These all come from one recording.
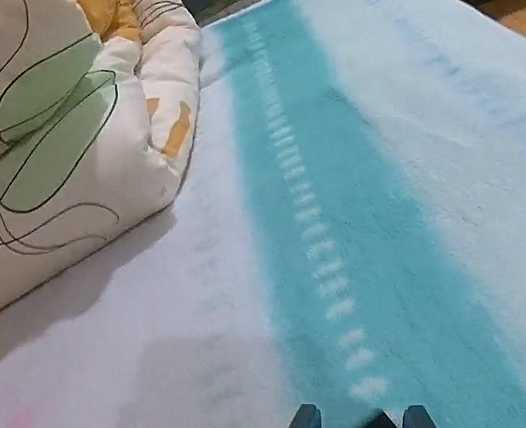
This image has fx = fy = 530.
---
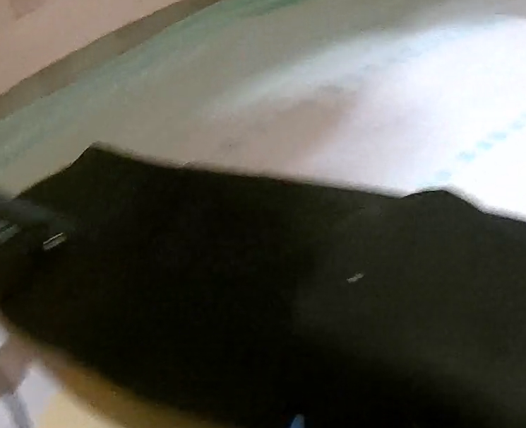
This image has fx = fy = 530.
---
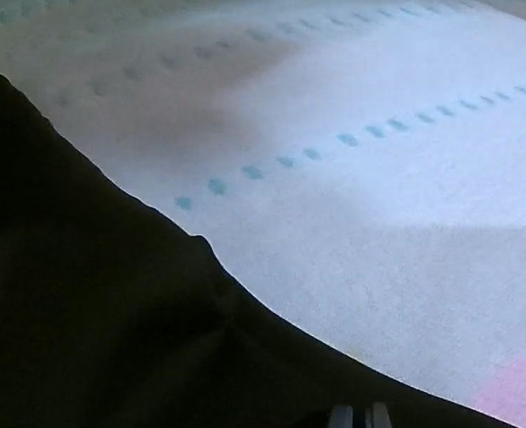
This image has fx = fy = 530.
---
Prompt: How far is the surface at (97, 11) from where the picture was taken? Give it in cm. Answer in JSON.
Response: {"answer_cm": 50.3}

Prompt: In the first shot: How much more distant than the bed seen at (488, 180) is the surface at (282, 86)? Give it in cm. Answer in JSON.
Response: {"answer_cm": 20.6}

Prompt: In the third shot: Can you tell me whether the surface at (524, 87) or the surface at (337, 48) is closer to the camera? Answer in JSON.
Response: {"answer": "surface at (524, 87)"}

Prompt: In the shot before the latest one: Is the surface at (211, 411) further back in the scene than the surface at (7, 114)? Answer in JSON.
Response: {"answer": false}

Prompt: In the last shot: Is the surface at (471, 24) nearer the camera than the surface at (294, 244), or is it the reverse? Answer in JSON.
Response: {"answer": "surface at (294, 244)"}

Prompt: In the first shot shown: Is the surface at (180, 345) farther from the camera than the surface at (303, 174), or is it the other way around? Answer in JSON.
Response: {"answer": "surface at (303, 174)"}

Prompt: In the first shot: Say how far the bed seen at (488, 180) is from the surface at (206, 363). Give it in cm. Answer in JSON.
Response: {"answer_cm": 18.6}

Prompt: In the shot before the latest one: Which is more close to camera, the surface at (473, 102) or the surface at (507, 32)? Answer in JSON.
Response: {"answer": "surface at (473, 102)"}

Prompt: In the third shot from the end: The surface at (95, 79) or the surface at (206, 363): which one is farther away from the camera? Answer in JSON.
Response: {"answer": "surface at (95, 79)"}

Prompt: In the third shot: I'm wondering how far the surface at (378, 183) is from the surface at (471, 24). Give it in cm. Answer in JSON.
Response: {"answer_cm": 24.5}

